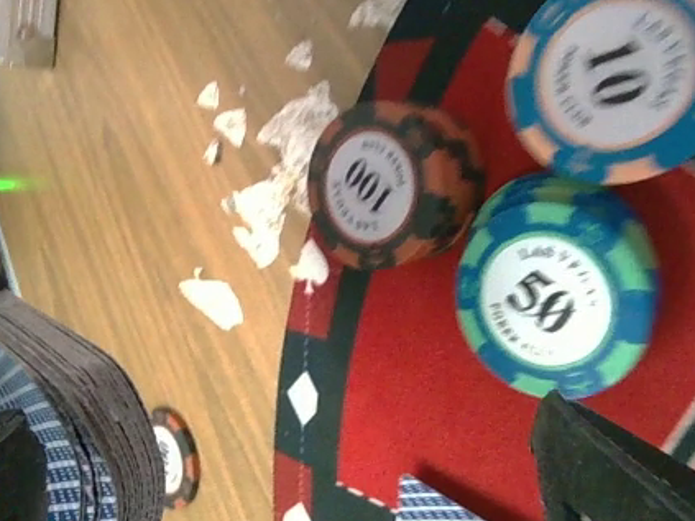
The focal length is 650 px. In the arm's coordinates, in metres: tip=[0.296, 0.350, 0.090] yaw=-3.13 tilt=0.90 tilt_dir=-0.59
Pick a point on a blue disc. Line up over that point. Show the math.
Blue disc: at (630, 73)
Spot straight below the gripper: (495, 371)
Gap right in the picture: about 0.030 m
Gap up in the picture: about 0.059 m
Picture right, in the arm's axes = (cos(yaw), sin(yaw)) = (cos(-3.13), sin(-3.13)) = (-1.000, -0.012)
Picture up, in the arm's axes = (-sin(yaw), cos(yaw)) = (0.012, -1.000)
Move = gap right * picture right + gap up * picture up = 0.030 * (-1.000, -0.012) + 0.059 * (0.012, -1.000) = (-0.029, -0.059) m
New position = tip + move = (0.296, 0.350) + (-0.029, -0.059) = (0.267, 0.291) m
Distance to move = sqrt((-0.029)^2 + (-0.059)^2) = 0.066 m
Lined up before moving (within 0.02 m)? 0.066 >= 0.02, so no
